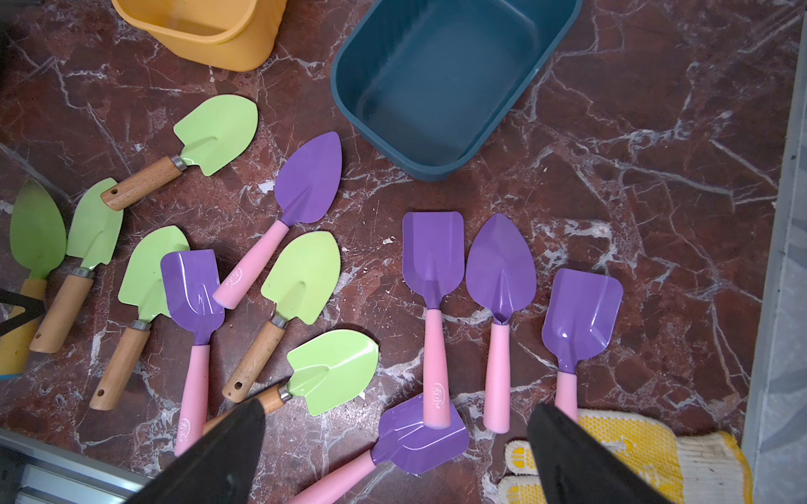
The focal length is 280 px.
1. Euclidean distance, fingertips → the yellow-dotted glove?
15.2 inches
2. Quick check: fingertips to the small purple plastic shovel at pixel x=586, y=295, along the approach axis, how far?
7.2 inches
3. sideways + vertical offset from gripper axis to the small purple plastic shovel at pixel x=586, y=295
right 7.8 inches, down 3.1 inches
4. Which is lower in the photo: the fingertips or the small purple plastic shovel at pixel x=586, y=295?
the fingertips
